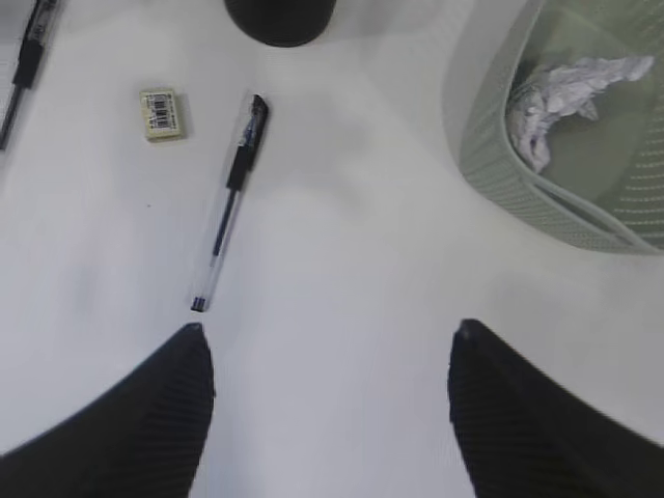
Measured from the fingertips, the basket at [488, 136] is two hundred seventeen millimetres away.
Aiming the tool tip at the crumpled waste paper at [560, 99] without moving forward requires one hundred forty-nine millimetres to the right and fifteen millimetres up.
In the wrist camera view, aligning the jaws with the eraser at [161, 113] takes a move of one hundred five millimetres to the left and four millimetres up.
